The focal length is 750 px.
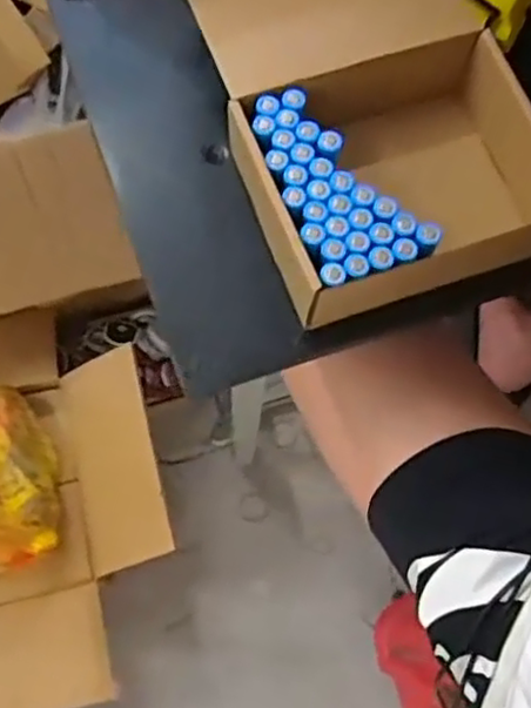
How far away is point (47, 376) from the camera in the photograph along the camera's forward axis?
1.01m

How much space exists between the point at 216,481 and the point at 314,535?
0.17 m

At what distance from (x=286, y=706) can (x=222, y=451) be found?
1.175ft

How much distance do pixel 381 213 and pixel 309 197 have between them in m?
0.04

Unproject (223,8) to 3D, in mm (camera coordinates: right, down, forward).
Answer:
(-26, -211, 465)

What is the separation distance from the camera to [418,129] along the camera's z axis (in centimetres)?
49.4

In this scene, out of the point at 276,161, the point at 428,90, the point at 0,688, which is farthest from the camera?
the point at 0,688

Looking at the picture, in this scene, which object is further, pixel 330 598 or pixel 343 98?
pixel 330 598

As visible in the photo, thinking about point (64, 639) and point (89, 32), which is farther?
point (64, 639)

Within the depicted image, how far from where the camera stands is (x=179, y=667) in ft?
3.26

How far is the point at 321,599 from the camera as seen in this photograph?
106.9 centimetres

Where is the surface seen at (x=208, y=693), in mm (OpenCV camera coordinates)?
(-78, 457, 990)

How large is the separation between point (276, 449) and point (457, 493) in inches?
24.02

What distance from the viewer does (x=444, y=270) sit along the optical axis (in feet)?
1.46

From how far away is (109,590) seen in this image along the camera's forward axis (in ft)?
3.27

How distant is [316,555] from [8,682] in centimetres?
45.2

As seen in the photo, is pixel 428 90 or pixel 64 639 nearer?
pixel 428 90

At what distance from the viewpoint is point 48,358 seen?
3.363ft

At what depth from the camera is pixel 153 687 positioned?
3.241ft

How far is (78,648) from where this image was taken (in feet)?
2.95

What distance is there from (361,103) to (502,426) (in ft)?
0.80

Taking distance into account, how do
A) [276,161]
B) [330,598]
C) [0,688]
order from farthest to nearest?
[330,598] > [0,688] > [276,161]

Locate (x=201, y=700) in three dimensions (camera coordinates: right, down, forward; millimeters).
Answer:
(-87, 466, 989)
